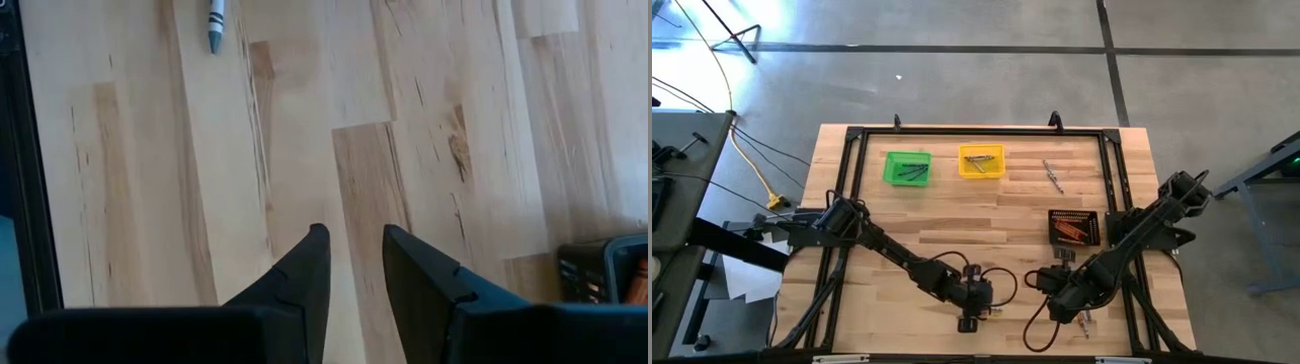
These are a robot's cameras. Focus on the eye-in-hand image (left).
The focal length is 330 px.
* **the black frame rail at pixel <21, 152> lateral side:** left
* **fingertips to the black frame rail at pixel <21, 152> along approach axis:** 10.2 centimeters
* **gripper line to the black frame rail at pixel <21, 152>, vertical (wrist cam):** up 0.2 centimeters
